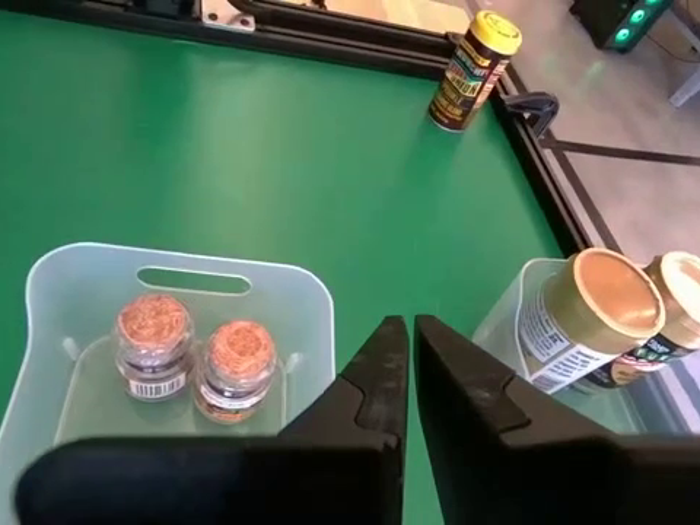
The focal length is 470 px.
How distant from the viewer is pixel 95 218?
32.5cm

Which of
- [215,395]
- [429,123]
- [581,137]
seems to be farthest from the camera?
[581,137]

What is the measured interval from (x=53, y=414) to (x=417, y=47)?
52.1 centimetres

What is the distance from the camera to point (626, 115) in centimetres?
250.6

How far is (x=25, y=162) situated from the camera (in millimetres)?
333

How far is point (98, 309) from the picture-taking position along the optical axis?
25.4 cm

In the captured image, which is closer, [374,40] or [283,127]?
[283,127]

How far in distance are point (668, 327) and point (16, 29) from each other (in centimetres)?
54.4

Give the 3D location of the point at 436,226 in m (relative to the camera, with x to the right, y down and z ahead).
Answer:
(0.076, -0.031, 0.415)

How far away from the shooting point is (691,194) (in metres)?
2.26

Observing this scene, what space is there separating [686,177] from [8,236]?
110.53 inches

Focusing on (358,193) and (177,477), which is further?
(358,193)

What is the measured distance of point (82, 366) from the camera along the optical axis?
0.27 meters

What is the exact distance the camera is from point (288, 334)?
11.02 inches

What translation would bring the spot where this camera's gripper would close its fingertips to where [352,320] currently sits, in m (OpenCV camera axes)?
(-0.010, 0.023, 0.228)

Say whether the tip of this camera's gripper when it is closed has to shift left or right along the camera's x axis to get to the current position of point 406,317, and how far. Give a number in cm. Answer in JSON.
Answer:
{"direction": "right", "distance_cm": 3.0}

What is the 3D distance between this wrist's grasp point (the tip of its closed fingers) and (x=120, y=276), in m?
0.18

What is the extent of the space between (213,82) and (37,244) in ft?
0.72

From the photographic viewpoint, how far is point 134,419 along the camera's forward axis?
0.857 ft

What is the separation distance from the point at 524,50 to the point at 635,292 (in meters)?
2.74

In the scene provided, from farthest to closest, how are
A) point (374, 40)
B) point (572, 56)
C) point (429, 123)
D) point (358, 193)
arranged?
point (572, 56) > point (374, 40) > point (429, 123) > point (358, 193)

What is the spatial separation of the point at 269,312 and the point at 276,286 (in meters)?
0.02

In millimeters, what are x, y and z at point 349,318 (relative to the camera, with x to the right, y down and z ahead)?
(0, 40, 338)

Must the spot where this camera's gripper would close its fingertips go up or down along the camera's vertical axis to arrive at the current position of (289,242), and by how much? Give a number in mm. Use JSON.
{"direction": "up", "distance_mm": 33}

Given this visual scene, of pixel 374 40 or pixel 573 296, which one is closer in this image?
pixel 573 296

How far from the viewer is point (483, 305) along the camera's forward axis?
379 mm

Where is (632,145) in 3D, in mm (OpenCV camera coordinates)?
(1421, -591, 2346)
